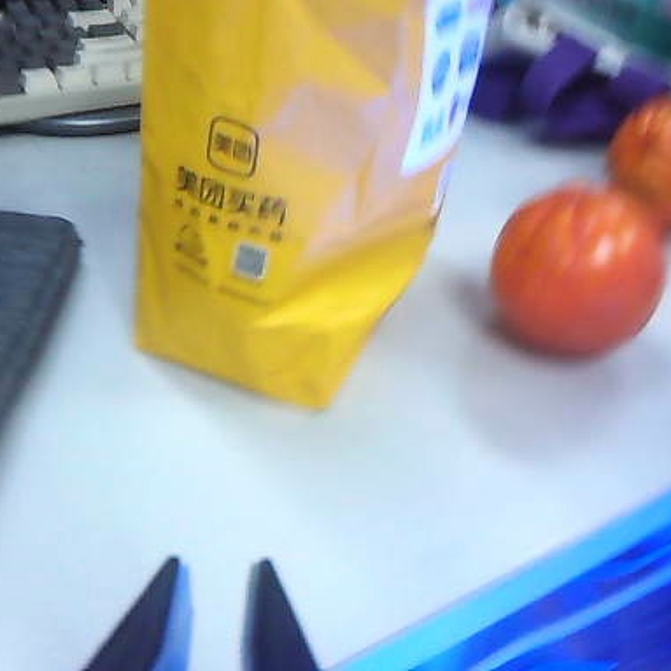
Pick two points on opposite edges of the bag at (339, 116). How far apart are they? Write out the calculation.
Real size ≈ 12.2 cm
Opposite edges: (146, 112), (463, 119)
Size in the image = √((463 - 146)² + (119 - 112)²) = 317 px
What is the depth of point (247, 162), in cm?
28.0
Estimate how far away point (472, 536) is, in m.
0.288
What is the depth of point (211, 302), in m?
0.318
